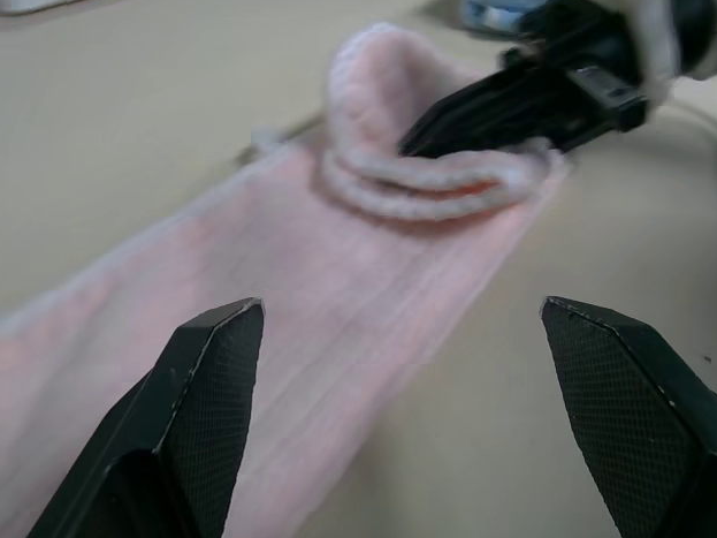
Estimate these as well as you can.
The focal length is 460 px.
### What's the as-the-crow-flies distance from point (403, 425) to point (404, 471) (centimeters)? Just the number.
1.4

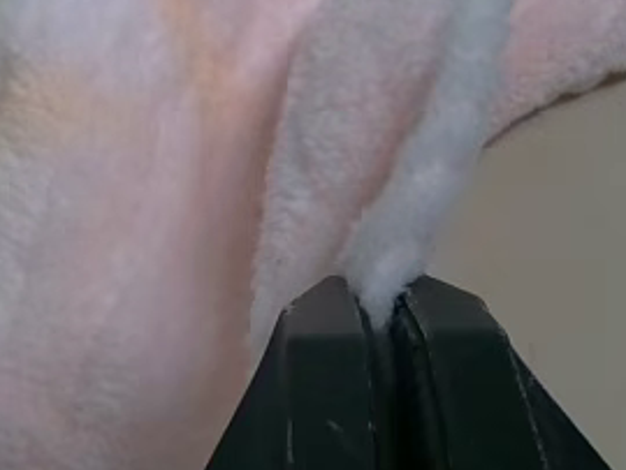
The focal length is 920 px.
### What's the as-the-crow-flies distance from point (293, 193) to point (427, 431) (centimeters)? Just the number.
6.1

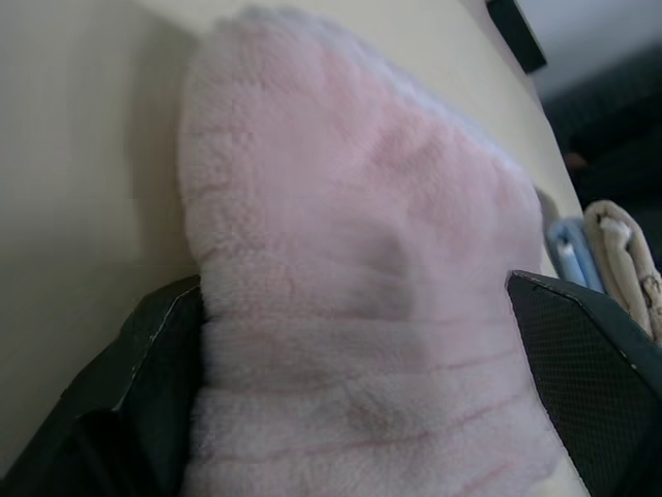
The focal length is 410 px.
### What's the as-the-crow-flies distance from point (186, 339) to point (70, 193) (centimeters)? Just the number.
3.8

